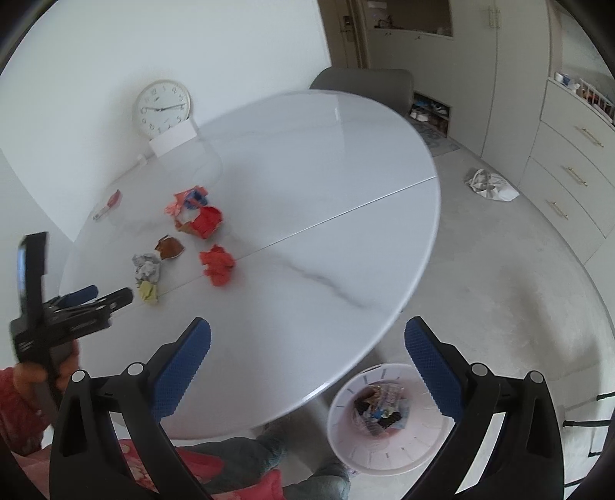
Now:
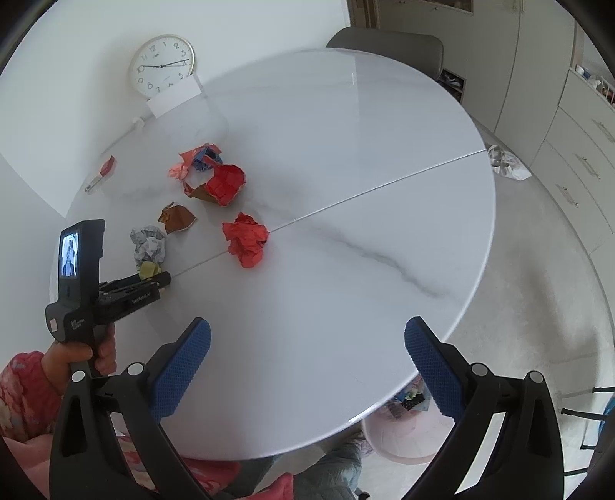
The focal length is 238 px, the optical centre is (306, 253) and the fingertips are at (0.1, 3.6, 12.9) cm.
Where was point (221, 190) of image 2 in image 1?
[204, 226]
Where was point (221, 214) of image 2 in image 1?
[203, 245]
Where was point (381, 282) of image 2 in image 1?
[317, 297]
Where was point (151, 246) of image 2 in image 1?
[148, 268]
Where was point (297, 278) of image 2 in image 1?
[253, 295]
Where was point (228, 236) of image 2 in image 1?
[203, 262]
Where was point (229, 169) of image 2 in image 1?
[210, 210]
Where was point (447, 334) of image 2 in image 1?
[372, 341]
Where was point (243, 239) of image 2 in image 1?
[214, 264]
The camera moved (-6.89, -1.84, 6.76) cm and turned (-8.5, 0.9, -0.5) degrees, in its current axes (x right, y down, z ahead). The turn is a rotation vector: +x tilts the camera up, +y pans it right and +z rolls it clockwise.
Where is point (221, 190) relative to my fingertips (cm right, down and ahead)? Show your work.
Match in image 1: (204, 226)
Lens distortion: too large to triangulate
Estimated depth: about 30.7 cm
Right of the camera: about -11.7 cm
Down from the camera: about -8.7 cm
From the fingertips = (right, down, depth) - fingertips = (-11.7, -8.7, 30.7) - (0.1, 3.6, 12.9) = (-11.8, -12.3, 17.8) cm
If I closed now, would that point be between the fingertips? no
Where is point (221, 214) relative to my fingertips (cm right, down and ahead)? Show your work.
Match in image 1: (203, 245)
Lens distortion: too large to triangulate
Estimated depth: about 32.6 cm
Right of the camera: about -12.4 cm
Down from the camera: about -5.7 cm
From the fingertips = (right, down, depth) - fingertips = (-12.4, -5.7, 32.6) - (0.1, 3.6, 12.9) = (-12.5, -9.3, 19.7) cm
If I closed now, would that point be between the fingertips? no
